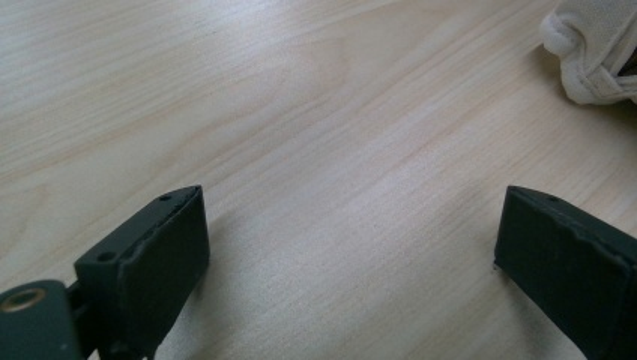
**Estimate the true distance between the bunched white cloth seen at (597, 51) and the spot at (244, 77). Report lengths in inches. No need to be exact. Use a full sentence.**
The distance separating the bunched white cloth seen at (597, 51) and the spot at (244, 77) is roughly 5 inches.

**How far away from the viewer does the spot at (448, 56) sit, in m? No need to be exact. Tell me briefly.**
The spot at (448, 56) sits 0.15 metres from the camera.

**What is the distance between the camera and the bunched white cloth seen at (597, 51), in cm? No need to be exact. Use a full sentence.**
The depth of the bunched white cloth seen at (597, 51) is 12 centimetres.

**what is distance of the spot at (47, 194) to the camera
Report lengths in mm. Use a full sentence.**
The spot at (47, 194) lies at roughly 115 millimetres from the camera.

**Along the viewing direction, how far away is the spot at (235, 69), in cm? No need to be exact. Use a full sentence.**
The camera sees the spot at (235, 69) at a depth of 14 centimetres.

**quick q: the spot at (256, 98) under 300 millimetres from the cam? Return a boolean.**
True

